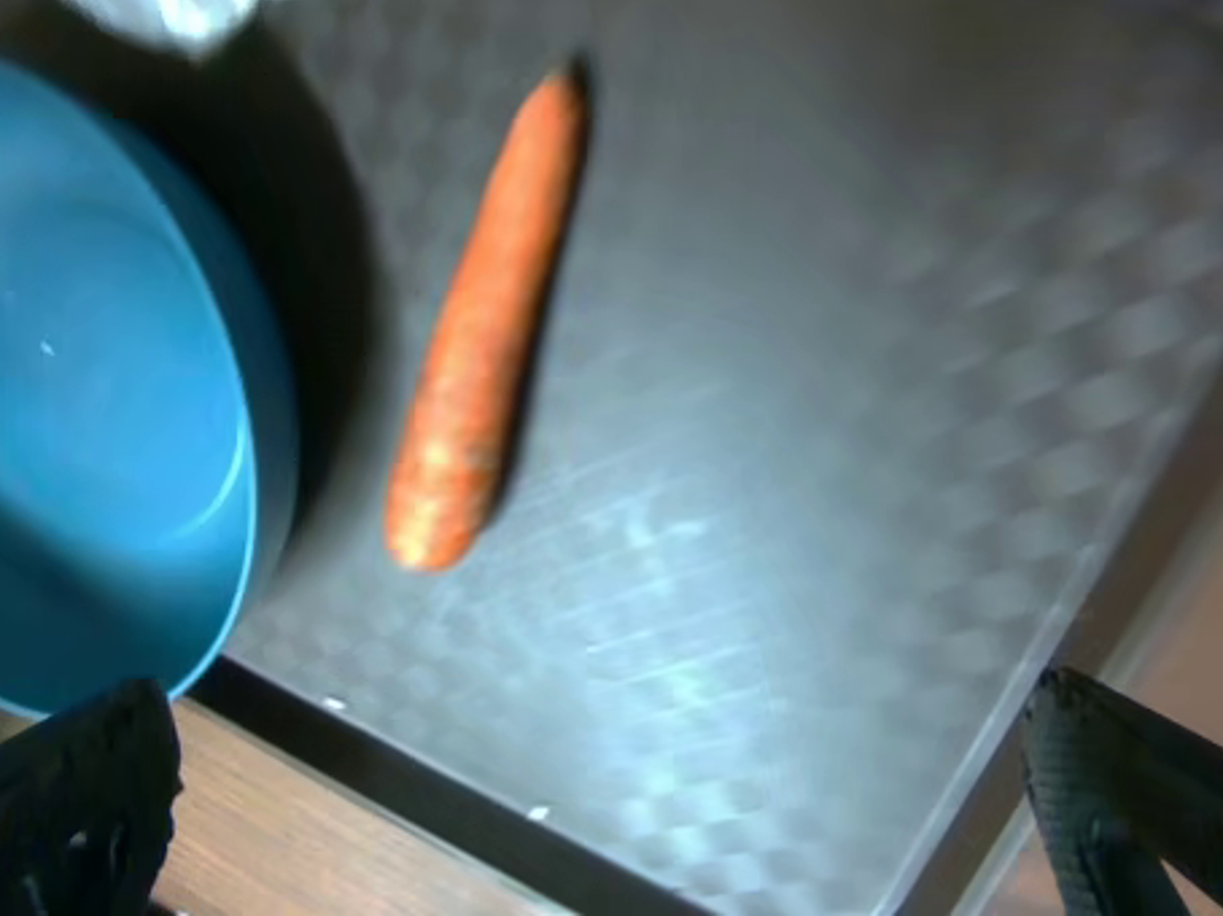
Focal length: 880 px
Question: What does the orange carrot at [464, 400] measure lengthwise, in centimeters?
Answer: ~13.6 centimeters.

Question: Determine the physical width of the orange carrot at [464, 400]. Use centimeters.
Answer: ~2.3 centimeters.

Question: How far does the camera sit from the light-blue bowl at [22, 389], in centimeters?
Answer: ~30.7 centimeters.

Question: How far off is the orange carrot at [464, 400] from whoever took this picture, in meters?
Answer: ~0.225 meters.

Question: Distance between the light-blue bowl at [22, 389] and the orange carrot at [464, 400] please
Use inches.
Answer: ~7.3 inches.

